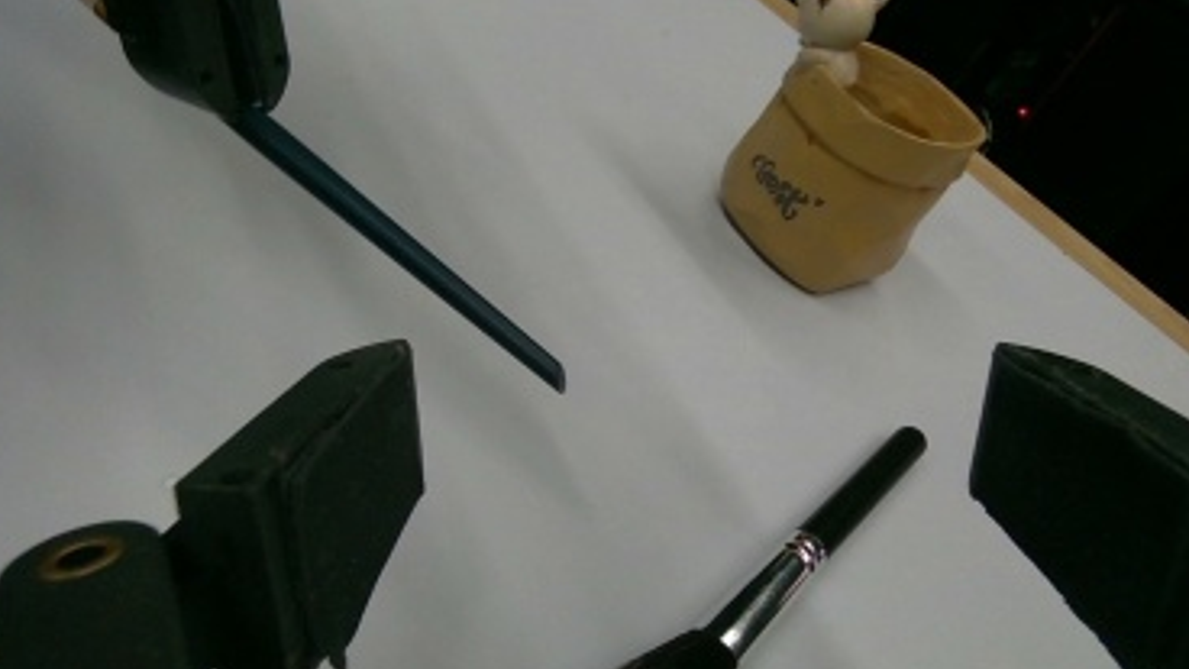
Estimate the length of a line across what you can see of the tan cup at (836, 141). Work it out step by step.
Physical span: about 10.1 cm
Edges: (754, 251), (900, 57)
Apparent span = sqrt((900 - 754)^2 + (251 - 57)^2) = 243 px
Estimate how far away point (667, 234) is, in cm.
29.0
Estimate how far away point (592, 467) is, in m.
0.20
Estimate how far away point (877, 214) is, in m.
0.27
